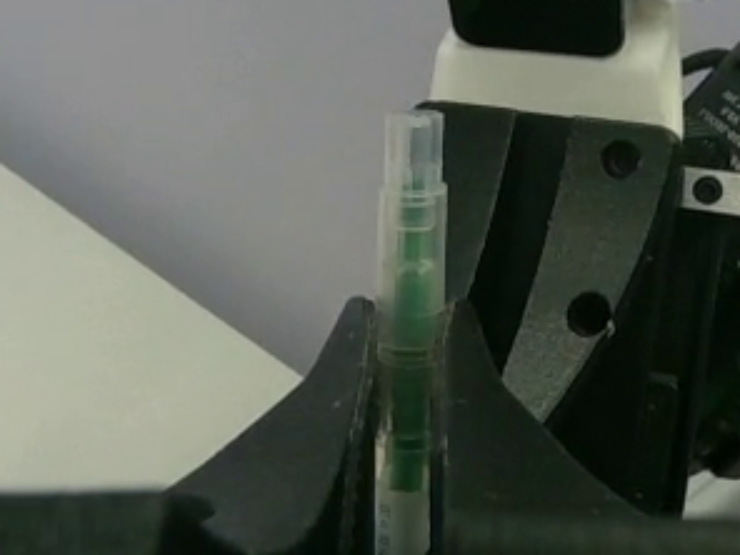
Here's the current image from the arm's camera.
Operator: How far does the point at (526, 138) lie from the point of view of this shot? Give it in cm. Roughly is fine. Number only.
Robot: 20
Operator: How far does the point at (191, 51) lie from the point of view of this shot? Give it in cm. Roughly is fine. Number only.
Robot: 78
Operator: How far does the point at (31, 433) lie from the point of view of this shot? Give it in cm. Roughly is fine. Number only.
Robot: 61
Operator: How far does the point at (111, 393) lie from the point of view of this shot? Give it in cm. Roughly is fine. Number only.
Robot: 67
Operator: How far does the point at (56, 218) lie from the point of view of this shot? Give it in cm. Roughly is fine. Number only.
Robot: 79
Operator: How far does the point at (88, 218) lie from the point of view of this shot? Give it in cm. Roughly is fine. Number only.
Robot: 85
